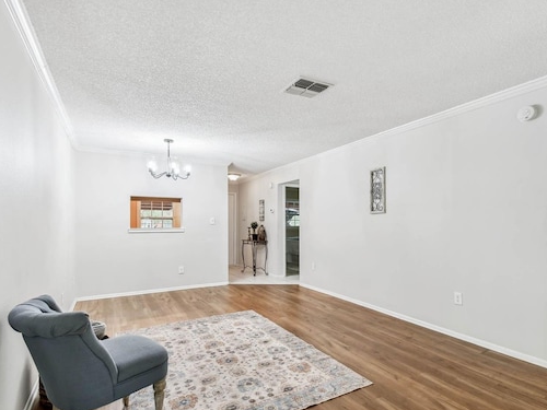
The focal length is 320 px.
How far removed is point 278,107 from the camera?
3.33m

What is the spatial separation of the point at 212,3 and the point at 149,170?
151 inches

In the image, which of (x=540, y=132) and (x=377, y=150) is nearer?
(x=540, y=132)

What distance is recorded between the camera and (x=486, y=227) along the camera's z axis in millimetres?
2981

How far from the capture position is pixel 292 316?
4081mm

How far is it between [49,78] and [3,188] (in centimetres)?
149

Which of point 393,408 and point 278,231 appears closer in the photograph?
point 393,408

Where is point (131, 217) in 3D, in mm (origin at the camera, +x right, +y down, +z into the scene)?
(-2722, 239, 6280)

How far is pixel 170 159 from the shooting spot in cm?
538

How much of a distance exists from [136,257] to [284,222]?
293 centimetres

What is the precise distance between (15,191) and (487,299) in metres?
3.84

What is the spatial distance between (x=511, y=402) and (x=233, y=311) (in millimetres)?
3207

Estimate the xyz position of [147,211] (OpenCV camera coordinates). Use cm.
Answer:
(-237, 13, 612)

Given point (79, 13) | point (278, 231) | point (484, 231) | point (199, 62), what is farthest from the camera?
point (278, 231)

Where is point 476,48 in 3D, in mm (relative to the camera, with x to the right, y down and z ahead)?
(1430, -1099, 2158)

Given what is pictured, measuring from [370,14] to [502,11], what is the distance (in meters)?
0.76

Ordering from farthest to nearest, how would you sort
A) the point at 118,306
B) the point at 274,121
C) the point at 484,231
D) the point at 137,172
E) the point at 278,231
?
the point at 278,231
the point at 137,172
the point at 118,306
the point at 274,121
the point at 484,231

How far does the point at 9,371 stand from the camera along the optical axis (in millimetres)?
1830

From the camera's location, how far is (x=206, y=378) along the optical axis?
8.22 feet

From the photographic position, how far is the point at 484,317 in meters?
2.95

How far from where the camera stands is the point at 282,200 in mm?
6807

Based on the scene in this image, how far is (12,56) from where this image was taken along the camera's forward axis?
191 centimetres

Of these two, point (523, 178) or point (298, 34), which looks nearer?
point (298, 34)
